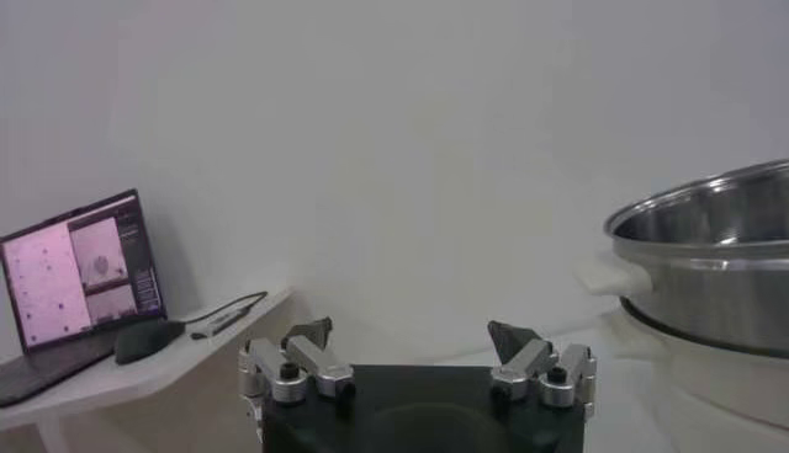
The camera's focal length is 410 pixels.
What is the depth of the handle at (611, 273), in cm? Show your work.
Physical size ~ 6.0 cm
Edges: (575, 273), (647, 273)
Size in the image = 647 - 575 = 72 px
Depth = focal length * physical size / size in the image = 410 * 6.0 / 72 = 34.2 cm
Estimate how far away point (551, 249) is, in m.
0.651
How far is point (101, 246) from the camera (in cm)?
75.3
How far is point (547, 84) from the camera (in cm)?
61.5
